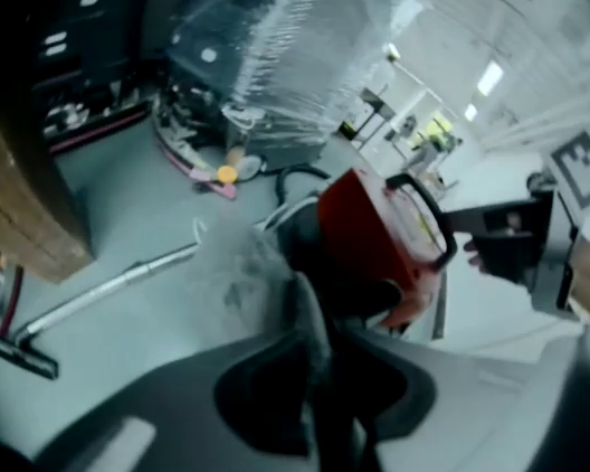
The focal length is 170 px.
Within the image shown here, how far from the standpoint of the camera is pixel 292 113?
48.3cm

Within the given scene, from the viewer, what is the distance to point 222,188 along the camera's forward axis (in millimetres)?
526

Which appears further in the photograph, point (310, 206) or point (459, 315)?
point (459, 315)

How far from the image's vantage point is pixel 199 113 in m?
0.488

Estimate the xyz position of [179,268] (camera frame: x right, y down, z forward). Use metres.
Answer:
(-0.304, 0.082, 0.400)

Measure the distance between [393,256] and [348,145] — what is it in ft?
5.667

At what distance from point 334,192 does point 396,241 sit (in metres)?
0.082

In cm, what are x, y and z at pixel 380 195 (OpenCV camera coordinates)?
(9.2, -4.6, 16.8)

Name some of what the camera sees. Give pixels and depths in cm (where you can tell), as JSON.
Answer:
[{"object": "red vacuum cleaner", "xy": [367, 236], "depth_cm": 14.3}, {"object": "thin grey dust bag", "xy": [237, 280]}]

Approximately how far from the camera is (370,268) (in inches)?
5.48

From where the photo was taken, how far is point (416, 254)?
0.145 meters

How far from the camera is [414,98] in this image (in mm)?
3491

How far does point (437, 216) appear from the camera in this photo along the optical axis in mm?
153

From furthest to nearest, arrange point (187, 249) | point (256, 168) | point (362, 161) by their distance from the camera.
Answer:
point (362, 161), point (256, 168), point (187, 249)

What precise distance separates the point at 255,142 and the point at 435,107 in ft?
20.406

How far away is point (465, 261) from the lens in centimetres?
104.2

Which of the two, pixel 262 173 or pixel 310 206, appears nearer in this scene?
pixel 310 206

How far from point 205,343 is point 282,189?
59.2 cm
